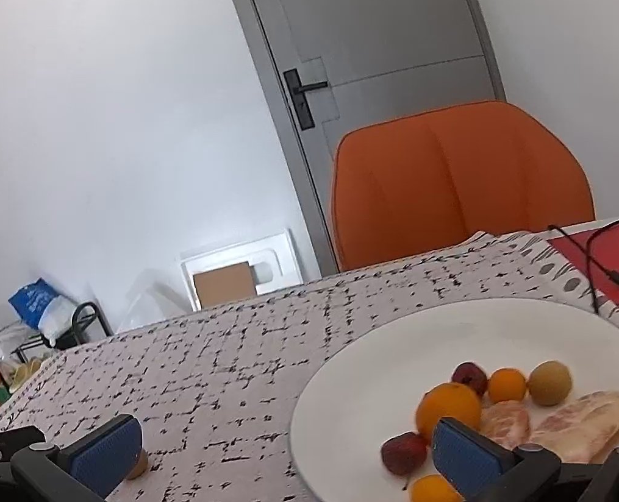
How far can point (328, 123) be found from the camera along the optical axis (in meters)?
1.667

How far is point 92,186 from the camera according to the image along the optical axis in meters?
1.769

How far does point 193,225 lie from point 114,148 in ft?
1.529

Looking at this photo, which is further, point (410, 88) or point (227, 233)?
point (227, 233)

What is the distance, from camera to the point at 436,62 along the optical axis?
1.582 meters

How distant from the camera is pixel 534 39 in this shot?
3.909ft

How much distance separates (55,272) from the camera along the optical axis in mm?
1881

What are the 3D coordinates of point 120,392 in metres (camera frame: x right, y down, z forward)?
(-0.192, 0.140, 0.417)

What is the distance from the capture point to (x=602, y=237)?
1.475 feet

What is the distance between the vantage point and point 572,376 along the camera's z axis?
0.234 metres

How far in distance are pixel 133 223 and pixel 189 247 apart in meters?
0.267

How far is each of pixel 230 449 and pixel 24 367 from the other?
2036mm

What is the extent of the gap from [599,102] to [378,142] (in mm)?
684

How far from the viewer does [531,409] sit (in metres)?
0.235

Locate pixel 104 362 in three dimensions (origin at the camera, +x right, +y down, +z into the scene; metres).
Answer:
(-0.252, 0.133, 0.507)

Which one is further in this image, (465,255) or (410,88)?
(410,88)

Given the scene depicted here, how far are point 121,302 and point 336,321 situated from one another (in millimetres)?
1730

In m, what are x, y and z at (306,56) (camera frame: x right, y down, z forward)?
(-0.004, -0.729, 1.596)

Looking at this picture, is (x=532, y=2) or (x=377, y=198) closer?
(x=377, y=198)

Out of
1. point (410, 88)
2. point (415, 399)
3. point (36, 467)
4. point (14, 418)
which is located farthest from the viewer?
point (410, 88)

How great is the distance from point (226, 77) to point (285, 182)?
1.545 feet

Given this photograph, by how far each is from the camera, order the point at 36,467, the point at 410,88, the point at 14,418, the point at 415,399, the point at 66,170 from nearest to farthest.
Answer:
the point at 36,467 < the point at 415,399 < the point at 14,418 < the point at 410,88 < the point at 66,170

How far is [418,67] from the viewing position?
159.1cm
